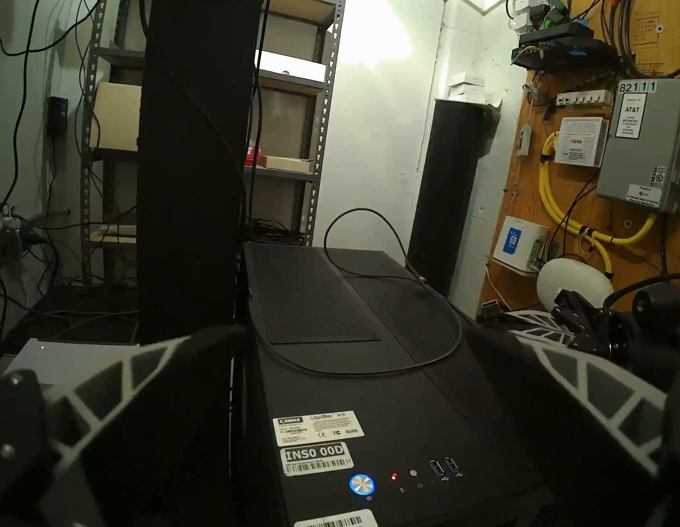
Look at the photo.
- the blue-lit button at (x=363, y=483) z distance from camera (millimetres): 240
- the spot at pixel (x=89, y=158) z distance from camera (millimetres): 1217
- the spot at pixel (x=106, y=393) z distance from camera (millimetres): 65
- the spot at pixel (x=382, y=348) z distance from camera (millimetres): 421
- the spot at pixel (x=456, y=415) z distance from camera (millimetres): 320
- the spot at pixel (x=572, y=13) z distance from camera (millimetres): 1135
